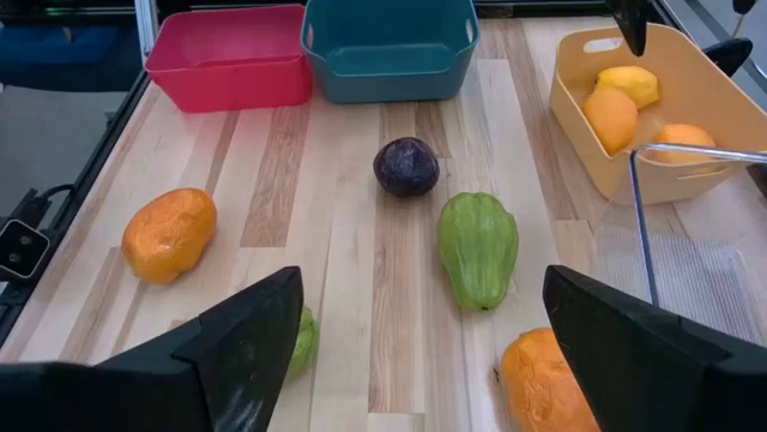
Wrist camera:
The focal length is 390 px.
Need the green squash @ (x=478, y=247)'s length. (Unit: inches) 4.0 in
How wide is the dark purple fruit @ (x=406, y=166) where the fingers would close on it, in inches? 2.4 in
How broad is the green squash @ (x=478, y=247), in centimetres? 6.5 cm
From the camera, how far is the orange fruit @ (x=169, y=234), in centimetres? 33.3 cm
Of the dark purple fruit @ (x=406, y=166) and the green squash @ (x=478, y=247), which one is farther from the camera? the dark purple fruit
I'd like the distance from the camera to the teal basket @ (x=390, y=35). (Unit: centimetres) 54.1 cm
